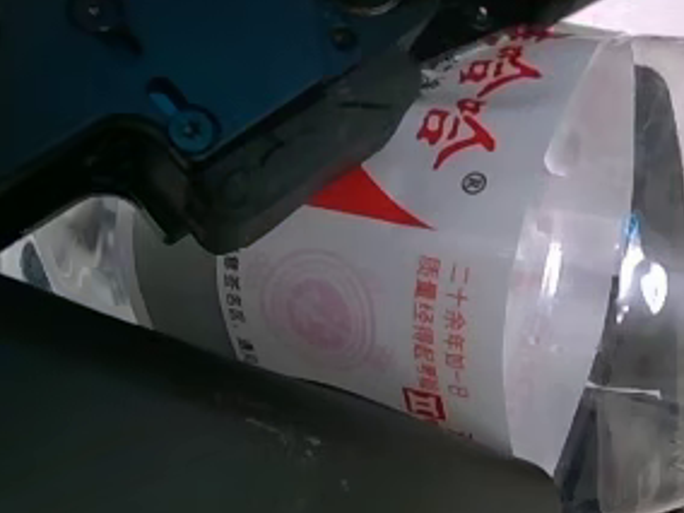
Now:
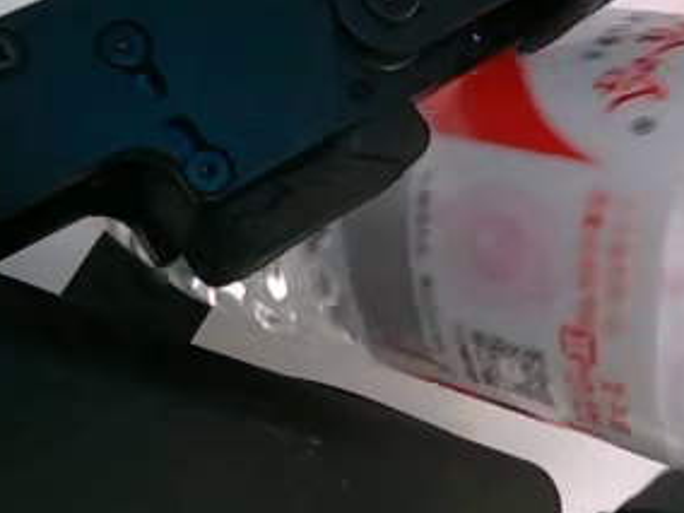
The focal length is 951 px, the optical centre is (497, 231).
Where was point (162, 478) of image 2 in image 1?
on the gripper
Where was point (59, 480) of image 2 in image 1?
on the gripper
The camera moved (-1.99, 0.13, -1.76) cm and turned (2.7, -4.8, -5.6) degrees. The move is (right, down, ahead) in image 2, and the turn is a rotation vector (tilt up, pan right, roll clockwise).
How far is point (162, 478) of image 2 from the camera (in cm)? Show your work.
In image 1: it moves with the camera, so can't triangulate
Estimated depth ≈ 6.0 cm
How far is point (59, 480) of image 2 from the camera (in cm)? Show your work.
In image 1: it moves with the camera, so can't triangulate
Estimated depth ≈ 5.5 cm
